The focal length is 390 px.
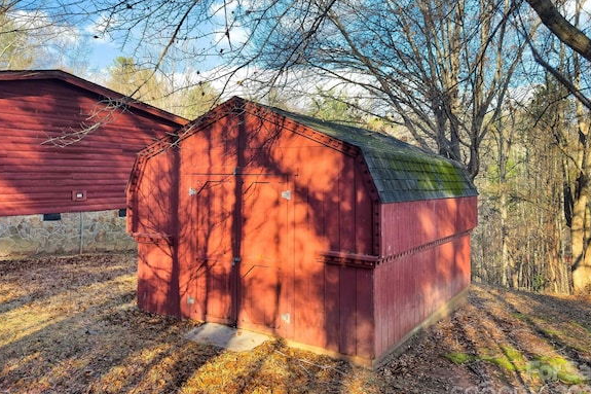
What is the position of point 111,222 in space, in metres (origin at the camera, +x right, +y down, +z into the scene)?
(-6.44, 0.90, 13.89)

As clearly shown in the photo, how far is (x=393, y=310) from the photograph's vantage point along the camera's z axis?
5566 millimetres

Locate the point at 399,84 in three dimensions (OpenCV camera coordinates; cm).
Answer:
(339, -366, 1283)

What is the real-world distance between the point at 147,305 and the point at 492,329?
21.2 ft

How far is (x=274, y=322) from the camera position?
5.90 m

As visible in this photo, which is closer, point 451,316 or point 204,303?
point 204,303

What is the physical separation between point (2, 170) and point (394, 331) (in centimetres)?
1142

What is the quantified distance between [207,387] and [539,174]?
17.8 meters

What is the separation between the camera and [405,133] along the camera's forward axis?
2220 cm

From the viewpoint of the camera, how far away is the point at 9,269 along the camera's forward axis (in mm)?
10289

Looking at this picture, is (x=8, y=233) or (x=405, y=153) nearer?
(x=405, y=153)

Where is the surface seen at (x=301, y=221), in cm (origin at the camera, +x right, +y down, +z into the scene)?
(9, 36, 566)

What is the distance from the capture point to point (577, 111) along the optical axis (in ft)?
45.1

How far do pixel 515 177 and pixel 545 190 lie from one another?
9.12 metres

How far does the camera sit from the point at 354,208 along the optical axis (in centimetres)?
518

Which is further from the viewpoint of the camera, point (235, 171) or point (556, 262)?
point (556, 262)

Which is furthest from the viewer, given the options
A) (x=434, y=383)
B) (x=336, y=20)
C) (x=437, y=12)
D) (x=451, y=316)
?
(x=336, y=20)

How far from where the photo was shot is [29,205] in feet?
38.5

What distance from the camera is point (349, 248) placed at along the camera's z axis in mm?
5212

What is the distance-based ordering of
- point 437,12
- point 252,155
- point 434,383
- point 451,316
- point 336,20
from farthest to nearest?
point 336,20 → point 437,12 → point 451,316 → point 252,155 → point 434,383

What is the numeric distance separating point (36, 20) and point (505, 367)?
22.3 feet

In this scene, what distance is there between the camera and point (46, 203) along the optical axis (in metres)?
12.1

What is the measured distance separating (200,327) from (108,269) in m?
5.88
